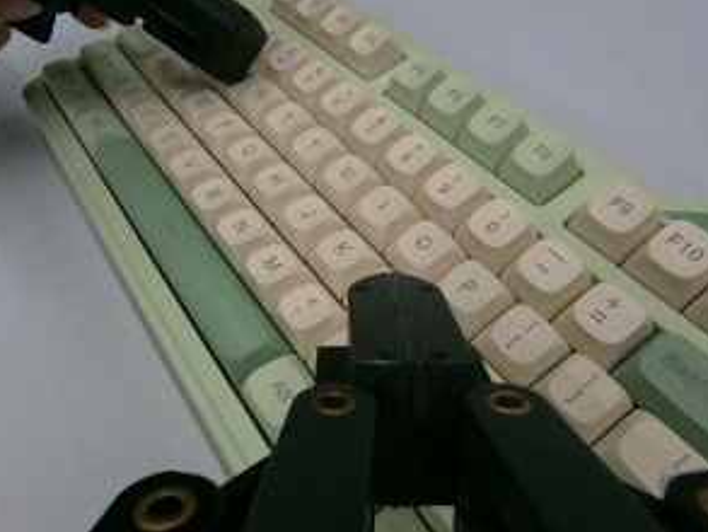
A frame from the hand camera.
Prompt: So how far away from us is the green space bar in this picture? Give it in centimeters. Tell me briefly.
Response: The green space bar lies at roughly 14.5 cm from the camera.

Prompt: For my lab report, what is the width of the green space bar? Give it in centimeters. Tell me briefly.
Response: The real width of the green space bar is roughly 1.6 cm.

